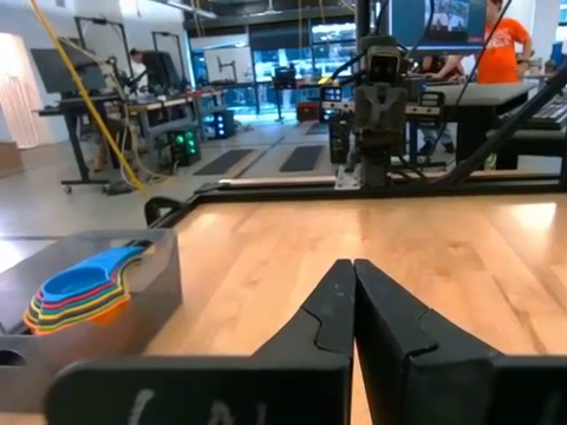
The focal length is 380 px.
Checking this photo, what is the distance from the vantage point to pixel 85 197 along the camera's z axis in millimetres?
4203

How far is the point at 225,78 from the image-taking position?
5.633 metres

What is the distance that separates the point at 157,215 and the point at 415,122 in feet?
1.655

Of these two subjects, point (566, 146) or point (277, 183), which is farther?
point (277, 183)

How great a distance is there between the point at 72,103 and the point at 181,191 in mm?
1495

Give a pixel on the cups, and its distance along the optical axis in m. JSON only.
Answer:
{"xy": [75, 295], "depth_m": 0.347}

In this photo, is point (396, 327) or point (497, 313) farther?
point (497, 313)

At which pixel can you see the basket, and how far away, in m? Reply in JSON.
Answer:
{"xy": [157, 283], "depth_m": 0.408}

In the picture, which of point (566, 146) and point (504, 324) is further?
point (566, 146)

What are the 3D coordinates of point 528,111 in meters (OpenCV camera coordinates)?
(0.439, -0.182, 0.645)

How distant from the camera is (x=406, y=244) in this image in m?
0.543

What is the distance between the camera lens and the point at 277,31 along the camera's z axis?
544.8 centimetres

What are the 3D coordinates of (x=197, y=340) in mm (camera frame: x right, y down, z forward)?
(-86, 130, 396)

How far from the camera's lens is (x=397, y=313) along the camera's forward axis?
7.2 centimetres

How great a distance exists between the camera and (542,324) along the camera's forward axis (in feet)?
1.137

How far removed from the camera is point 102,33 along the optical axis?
5072 millimetres

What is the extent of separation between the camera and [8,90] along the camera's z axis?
5.250 metres

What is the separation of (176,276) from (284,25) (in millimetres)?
5656

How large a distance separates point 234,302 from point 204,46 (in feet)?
19.009
